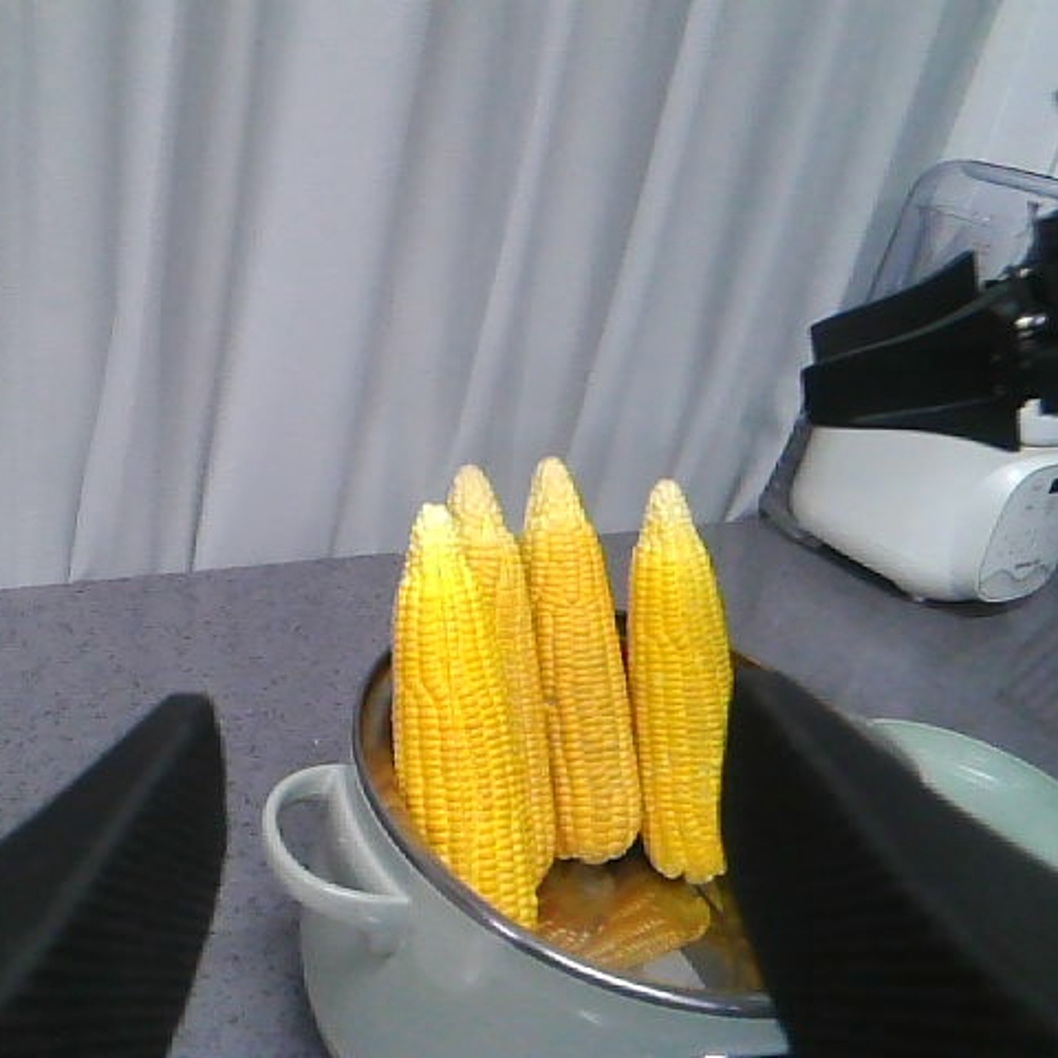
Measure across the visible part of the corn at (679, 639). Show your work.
Physical size ≈ 17.4 cm
Opposite edges: (679, 490), (679, 876)
Size in pixels = 876 − 490 = 386 px
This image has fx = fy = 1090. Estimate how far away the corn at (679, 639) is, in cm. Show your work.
Distance = focal length × physical size / size in pixels = 1090 × 17.4 / 386 = 49.1 cm
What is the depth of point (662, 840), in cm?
49.5
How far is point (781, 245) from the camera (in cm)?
90.7
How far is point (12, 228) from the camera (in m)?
0.614
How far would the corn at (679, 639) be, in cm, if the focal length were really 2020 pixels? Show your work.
Distance = focal length × physical size / size in pixels = 2020 × 17.4 / 386 = 91.1 cm
